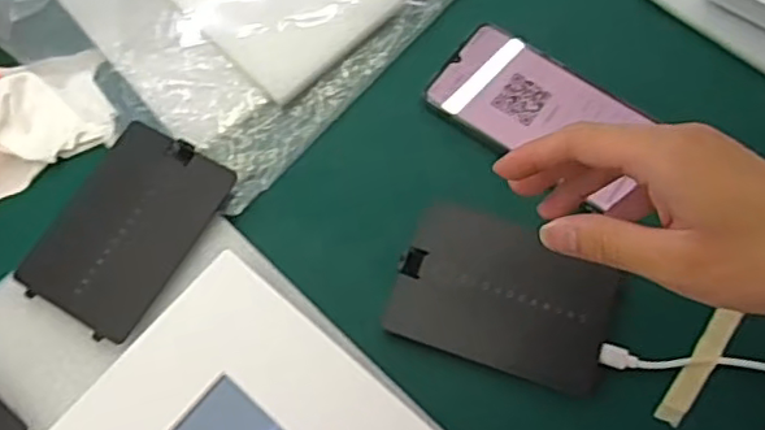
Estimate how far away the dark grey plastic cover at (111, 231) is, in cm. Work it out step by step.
Edge pixels: (188, 144), (66, 313)
True size ≈ 12.4 cm
Size in pixels = √((188 - 66)² + (313 - 144)²) = 208 px
Focal length ≈ 750 px
Distance = focal length · true size / size in pixels = 750 · 12.4 / 208 = 44.7 cm
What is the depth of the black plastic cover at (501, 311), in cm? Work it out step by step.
Edge pixels: (402, 259), (608, 329)
True size ≈ 12.2 cm
Size in pixels = √((608 - 402)² + (329 - 259)²) = 218 px
Distance = focal length · true size / size in pixels = 750 · 12.2 / 218 = 42.0 cm
